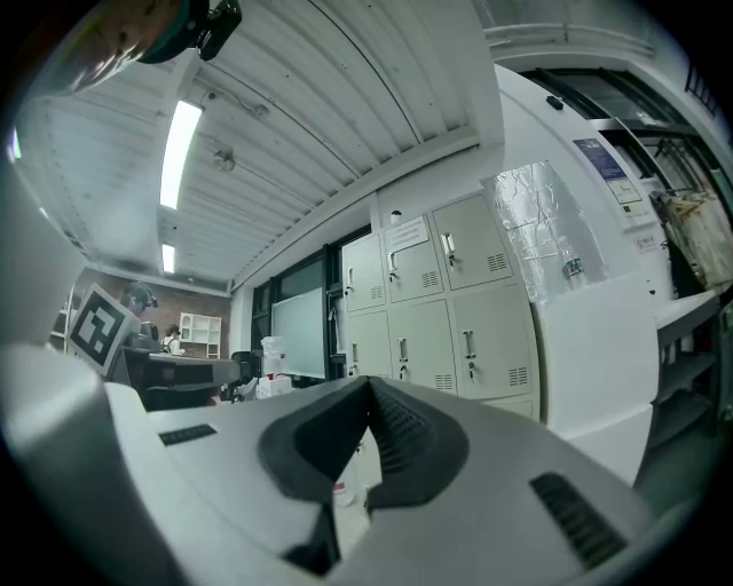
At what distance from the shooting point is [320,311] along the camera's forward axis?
232.5 centimetres

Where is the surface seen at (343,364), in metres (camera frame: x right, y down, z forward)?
(-0.347, 0.919, 2.143)

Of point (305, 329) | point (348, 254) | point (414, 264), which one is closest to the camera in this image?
point (414, 264)

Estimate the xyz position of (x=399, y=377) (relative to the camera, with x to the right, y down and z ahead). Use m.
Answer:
(0.137, 0.390, 0.759)

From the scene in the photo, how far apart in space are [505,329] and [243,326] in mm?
4524

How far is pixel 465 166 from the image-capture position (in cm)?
117.2

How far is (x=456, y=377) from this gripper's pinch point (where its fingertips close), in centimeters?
68.4

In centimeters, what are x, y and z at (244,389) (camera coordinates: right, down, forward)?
(-172.7, 132.5, 190.7)

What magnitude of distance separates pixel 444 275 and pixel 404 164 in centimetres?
131.0

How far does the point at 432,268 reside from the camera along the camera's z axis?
0.763 metres

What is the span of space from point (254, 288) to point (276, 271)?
1296 mm

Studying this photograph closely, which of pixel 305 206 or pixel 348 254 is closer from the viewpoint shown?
pixel 348 254

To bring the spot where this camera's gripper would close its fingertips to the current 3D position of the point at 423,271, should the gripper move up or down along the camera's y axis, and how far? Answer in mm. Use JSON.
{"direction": "up", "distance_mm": 156}

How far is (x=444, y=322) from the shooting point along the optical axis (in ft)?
2.261

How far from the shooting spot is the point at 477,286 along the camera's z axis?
0.639 meters

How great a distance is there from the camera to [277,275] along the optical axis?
10.671 ft

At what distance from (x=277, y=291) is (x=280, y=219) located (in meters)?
1.618

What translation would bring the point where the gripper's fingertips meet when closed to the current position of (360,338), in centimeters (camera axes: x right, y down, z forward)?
(-4.5, 18.9, 81.9)

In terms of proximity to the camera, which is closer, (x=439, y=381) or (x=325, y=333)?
(x=439, y=381)

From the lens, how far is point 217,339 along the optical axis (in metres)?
3.496

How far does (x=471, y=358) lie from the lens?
598mm

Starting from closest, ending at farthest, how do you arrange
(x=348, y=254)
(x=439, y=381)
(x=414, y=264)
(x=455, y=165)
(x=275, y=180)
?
(x=439, y=381) < (x=414, y=264) < (x=348, y=254) < (x=455, y=165) < (x=275, y=180)

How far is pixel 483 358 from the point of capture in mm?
571

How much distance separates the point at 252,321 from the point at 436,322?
4275mm

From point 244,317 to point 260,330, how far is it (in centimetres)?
58.6

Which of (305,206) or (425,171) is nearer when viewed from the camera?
(425,171)

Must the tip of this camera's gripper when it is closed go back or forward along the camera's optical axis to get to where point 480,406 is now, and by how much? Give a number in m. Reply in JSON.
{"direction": "back", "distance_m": 0.049}
